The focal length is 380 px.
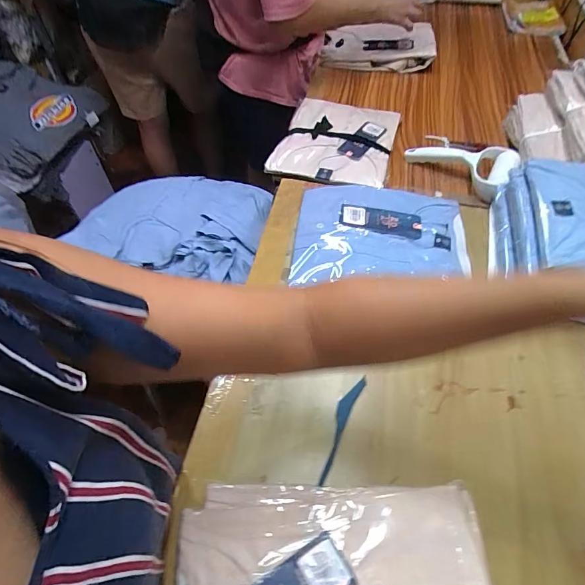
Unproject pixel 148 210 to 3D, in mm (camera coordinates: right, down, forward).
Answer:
(-333, -191, 880)

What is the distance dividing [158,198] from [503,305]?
2.762ft

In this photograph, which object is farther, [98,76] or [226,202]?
[98,76]

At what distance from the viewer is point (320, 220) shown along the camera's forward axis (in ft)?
1.865

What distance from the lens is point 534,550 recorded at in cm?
35.6

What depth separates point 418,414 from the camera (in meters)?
0.430

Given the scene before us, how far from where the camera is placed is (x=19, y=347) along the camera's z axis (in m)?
0.160

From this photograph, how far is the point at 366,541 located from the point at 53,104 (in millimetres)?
1695

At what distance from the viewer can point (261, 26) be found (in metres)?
0.787

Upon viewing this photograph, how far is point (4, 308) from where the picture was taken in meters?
0.155

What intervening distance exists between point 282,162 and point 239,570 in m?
0.580

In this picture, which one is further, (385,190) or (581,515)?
(385,190)

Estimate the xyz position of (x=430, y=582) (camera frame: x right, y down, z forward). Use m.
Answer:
(0.112, 0.235, 0.307)

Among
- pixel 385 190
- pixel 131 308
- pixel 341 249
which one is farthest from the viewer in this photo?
pixel 385 190

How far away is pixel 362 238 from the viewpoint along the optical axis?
54.4cm

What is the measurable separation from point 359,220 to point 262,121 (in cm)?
93.0

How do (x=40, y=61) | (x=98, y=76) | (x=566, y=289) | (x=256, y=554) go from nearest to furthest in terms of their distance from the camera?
(x=566, y=289), (x=256, y=554), (x=98, y=76), (x=40, y=61)

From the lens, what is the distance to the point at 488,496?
1.251ft

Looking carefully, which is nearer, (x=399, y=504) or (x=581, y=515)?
(x=399, y=504)

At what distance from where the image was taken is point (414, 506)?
34.2 cm

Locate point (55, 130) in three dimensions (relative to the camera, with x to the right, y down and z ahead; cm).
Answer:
(-84.6, -57.9, 135.7)

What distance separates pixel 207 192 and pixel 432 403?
685 mm

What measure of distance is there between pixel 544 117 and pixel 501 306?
662 millimetres
